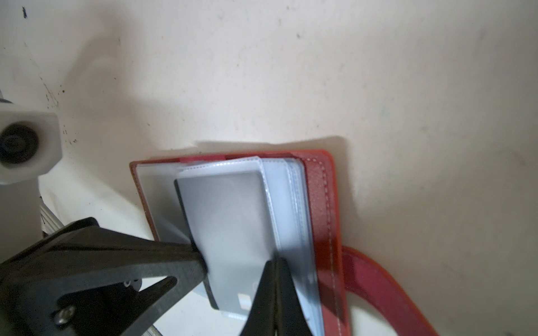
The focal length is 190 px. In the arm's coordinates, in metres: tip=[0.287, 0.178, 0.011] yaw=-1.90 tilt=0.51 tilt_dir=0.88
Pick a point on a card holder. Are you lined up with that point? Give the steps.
Card holder: pixel (323, 203)
Where the gripper would land: (280, 262)
Error right in the picture ~ 0.021 m
Error up in the picture ~ 0.040 m
Picture right, in the arm's axes = (cos(yaw), sin(yaw)) = (cos(-1.90), sin(-1.90)) = (-0.323, -0.946)
Picture up, in the arm's axes = (-sin(yaw), cos(yaw)) = (0.946, -0.323)
Move = error right * picture right + error up * picture up = 0.021 * (-0.323, -0.946) + 0.040 * (0.946, -0.323) = (0.031, -0.033) m
New position = tip + move = (0.287, 0.178) + (0.031, -0.033) = (0.318, 0.145) m
Length of the move = sqrt(0.031**2 + (-0.033)**2) = 0.045 m
Lined up (within 0.02 m)? 0.045 >= 0.02, so no
